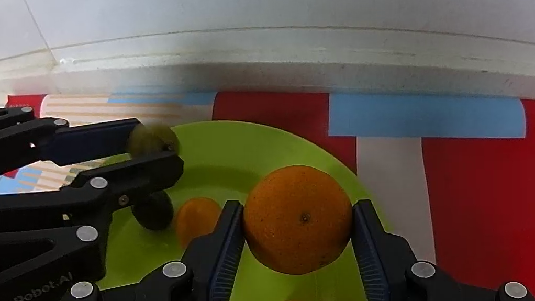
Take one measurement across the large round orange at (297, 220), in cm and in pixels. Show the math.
True size ≈ 3.9 cm
Endpoints: (297, 165), (297, 274)
Apparent size = 274 - 165 = 109 px
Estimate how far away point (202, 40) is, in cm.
23.0
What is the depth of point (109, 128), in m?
0.14
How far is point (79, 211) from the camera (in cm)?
8.7
